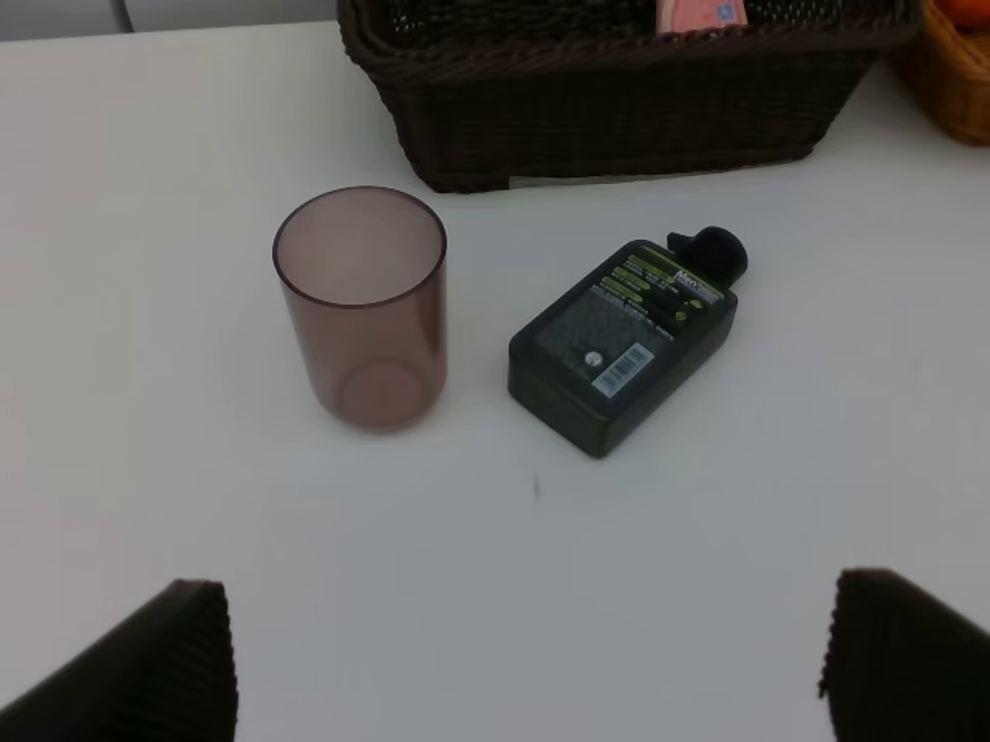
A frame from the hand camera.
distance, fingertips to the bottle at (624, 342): 31.6 centimetres
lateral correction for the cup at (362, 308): left
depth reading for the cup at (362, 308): 35.9 centimetres
